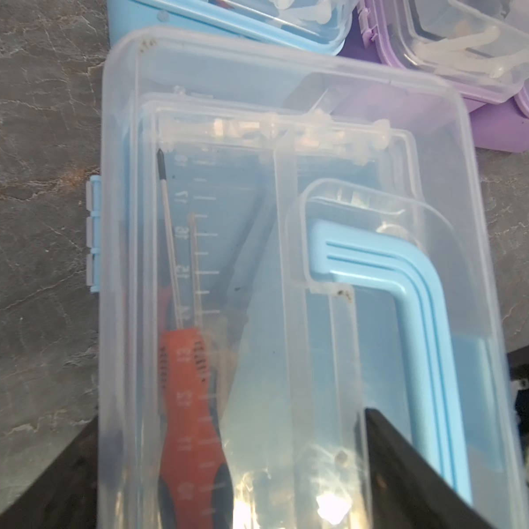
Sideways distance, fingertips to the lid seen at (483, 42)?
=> right 18.8 centimetres
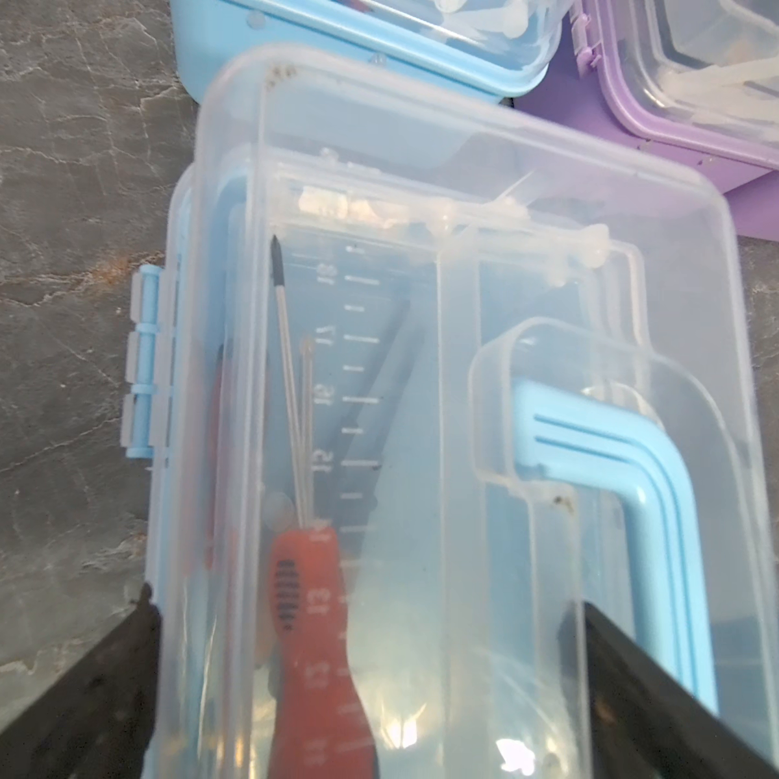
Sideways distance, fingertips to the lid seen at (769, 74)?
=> right 19.0 centimetres
